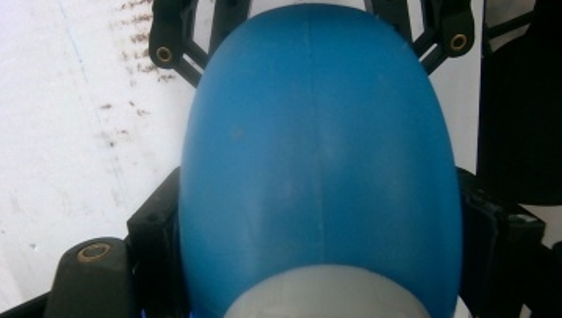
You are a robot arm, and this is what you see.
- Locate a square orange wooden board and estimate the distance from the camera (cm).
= Not visible
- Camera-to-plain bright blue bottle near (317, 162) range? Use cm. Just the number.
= 6.5
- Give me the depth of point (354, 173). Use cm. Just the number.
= 6.5
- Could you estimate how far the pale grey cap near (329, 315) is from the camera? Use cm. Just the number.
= 5.1
